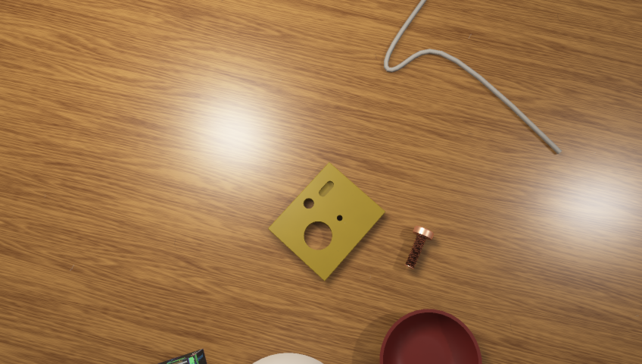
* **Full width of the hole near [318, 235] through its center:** 27 millimeters
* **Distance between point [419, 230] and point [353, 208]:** 64 millimeters
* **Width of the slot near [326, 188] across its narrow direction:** 8 millimeters
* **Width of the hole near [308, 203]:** 10 millimeters
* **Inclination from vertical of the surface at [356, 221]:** 90°
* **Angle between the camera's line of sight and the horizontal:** 79°
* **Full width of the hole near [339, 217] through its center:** 6 millimeters
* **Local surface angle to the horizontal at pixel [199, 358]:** 90°
